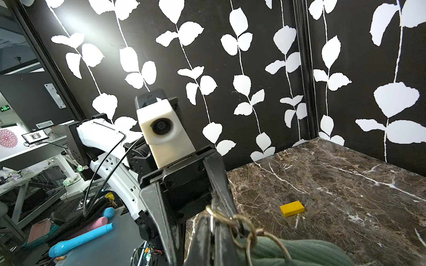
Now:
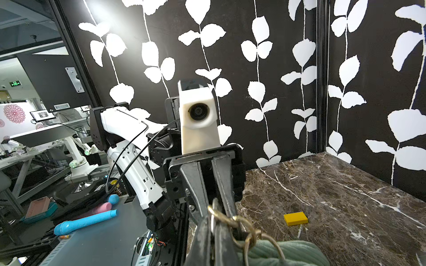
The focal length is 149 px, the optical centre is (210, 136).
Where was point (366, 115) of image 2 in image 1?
[353, 95]
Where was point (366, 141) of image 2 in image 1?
[356, 121]
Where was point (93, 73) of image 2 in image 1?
[73, 87]
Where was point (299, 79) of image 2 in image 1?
[284, 67]
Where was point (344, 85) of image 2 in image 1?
[328, 67]
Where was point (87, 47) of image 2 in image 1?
[63, 60]
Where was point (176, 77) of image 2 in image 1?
[159, 80]
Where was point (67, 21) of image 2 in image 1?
[39, 36]
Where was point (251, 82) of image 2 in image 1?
[235, 76]
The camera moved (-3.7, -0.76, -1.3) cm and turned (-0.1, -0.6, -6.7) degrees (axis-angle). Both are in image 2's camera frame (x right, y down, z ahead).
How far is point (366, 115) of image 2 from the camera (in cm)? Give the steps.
In image 1: (353, 95)
Lens distortion: small
With the camera's turn undone = (353, 95) rotated by (0.1, 0.6, 6.7) degrees = (360, 112)
Parallax in x = 360 - 366 = -6 px, too small to triangulate
Depth by eye ~ 53.9 cm
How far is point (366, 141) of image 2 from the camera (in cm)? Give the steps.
In image 1: (356, 121)
Lens distortion: small
With the camera's turn undone = (356, 121) rotated by (0.1, 0.6, 6.7) degrees = (360, 138)
Parallax in x = 360 - 366 = -6 px, too small to triangulate
Depth by eye ~ 55.8 cm
